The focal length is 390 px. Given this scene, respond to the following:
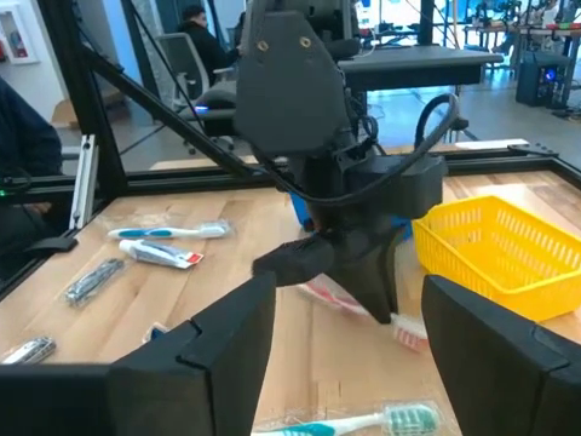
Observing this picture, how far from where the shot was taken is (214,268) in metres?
0.451

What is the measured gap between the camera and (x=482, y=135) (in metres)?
3.518

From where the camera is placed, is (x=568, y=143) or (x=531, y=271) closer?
(x=531, y=271)

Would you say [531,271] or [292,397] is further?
[531,271]

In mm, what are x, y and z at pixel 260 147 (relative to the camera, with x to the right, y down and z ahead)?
(-16, -39, 221)

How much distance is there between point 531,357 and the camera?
2.30 inches

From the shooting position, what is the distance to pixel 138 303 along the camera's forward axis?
407 millimetres

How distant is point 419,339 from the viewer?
12.53 inches

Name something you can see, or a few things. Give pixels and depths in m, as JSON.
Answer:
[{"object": "toothbrush", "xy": [410, 328], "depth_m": 0.328}]

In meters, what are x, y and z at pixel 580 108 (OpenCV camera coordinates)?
(2.827, -1.069, 3.607)

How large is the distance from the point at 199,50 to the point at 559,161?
3.052 m

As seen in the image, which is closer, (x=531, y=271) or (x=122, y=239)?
(x=531, y=271)

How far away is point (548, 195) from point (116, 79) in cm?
64.9

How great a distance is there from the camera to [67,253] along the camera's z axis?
1.704 ft

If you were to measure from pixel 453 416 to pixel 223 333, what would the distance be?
247mm

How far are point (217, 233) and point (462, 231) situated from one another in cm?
29.9

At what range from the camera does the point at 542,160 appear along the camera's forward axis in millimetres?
609

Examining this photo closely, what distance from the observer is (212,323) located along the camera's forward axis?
7.4 centimetres
